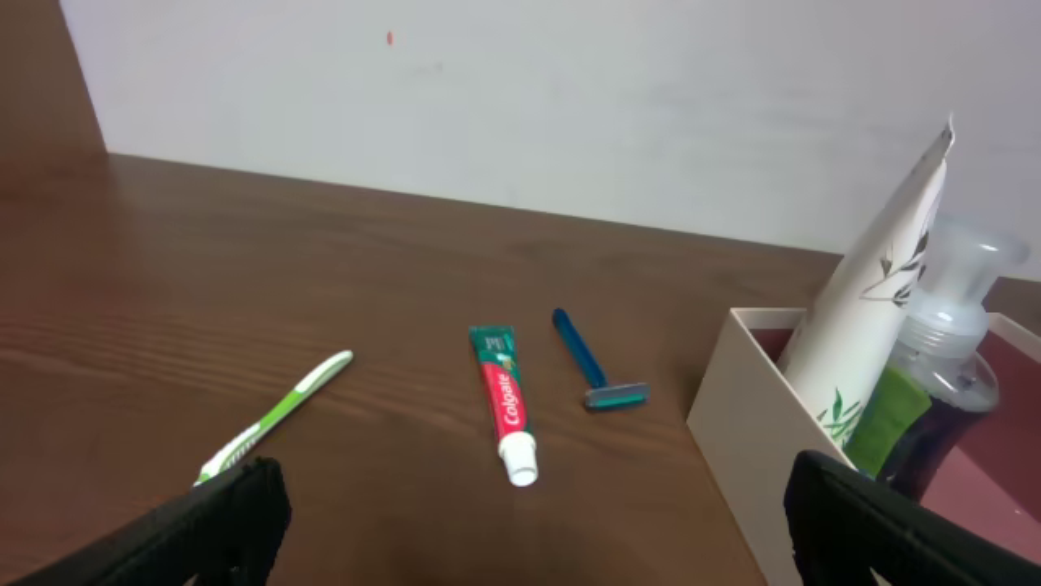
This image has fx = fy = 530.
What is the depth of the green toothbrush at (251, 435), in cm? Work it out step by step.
Real size ≈ 11.8 cm
Opposite edges: (193, 486), (351, 350)
Apparent size = sqrt((351 - 193)^2 + (486 - 350)^2) = 208 px
Depth = focal length * real size / apparent size = 530 * 11.8 / 208 = 30.1 cm
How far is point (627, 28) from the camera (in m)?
0.516
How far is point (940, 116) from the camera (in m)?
0.526
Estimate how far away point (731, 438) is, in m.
0.303
